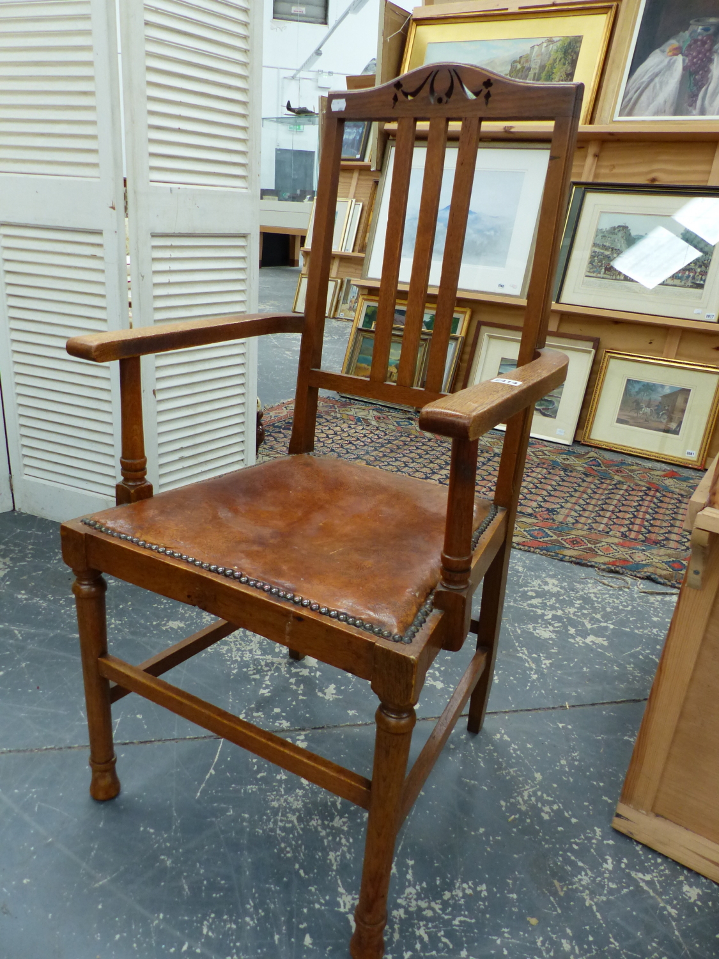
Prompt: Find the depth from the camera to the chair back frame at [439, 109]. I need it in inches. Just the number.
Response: 45.9

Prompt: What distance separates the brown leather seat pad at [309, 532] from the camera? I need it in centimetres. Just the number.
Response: 104.8

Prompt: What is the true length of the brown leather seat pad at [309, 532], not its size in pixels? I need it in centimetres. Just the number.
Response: 48.1

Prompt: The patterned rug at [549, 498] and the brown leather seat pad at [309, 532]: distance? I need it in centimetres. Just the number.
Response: 137.2

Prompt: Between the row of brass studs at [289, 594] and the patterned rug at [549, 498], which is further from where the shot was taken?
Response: patterned rug

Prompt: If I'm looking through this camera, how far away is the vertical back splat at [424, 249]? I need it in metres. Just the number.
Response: 1.224

